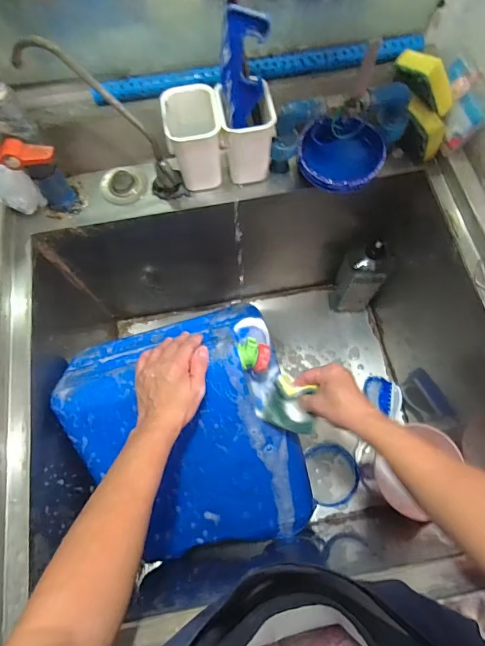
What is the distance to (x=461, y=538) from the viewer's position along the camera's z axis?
363 mm

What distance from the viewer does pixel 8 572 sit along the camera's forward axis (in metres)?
0.431

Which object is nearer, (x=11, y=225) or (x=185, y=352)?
(x=185, y=352)

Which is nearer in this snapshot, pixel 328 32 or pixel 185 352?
pixel 185 352

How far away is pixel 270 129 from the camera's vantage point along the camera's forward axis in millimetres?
518

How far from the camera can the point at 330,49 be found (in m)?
0.562

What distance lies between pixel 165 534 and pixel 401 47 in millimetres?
831

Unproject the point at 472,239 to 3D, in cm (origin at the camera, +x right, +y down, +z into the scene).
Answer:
(33.0, -12.0, 55.7)

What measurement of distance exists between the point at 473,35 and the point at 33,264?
70.3cm

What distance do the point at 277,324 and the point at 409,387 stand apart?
31.9 cm

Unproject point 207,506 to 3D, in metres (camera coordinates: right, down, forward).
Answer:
(-0.055, 0.289, 0.611)

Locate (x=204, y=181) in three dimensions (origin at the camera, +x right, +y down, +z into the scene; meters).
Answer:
(-0.057, -0.213, 0.583)

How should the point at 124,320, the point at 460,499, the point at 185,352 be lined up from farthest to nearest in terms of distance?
the point at 124,320
the point at 185,352
the point at 460,499

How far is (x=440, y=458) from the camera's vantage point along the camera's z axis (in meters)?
0.390

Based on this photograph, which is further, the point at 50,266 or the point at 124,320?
the point at 124,320

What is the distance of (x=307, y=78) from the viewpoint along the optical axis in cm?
58.1

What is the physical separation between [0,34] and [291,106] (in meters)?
0.383

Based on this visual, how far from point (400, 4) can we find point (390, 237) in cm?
34.1

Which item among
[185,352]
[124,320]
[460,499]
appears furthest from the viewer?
[124,320]

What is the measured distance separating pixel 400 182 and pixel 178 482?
0.605m

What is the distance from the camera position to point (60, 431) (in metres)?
0.565

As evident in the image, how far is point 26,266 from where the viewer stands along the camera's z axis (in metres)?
0.566

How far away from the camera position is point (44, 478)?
50.0 cm
